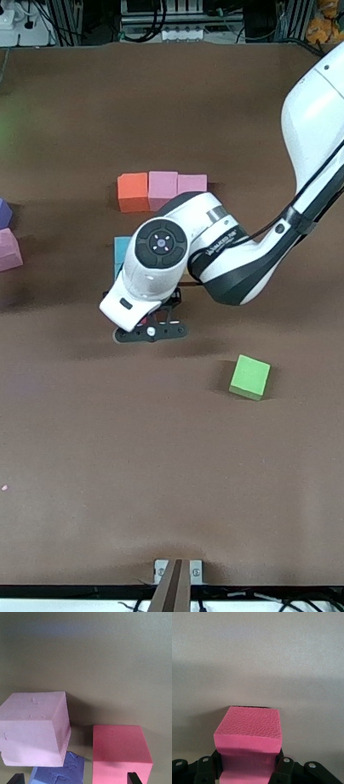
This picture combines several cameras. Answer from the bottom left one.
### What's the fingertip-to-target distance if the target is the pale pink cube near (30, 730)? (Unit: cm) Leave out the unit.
5.9

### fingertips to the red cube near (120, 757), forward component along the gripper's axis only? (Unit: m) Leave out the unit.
0.009

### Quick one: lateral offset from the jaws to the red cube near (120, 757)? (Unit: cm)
4.3 to the right

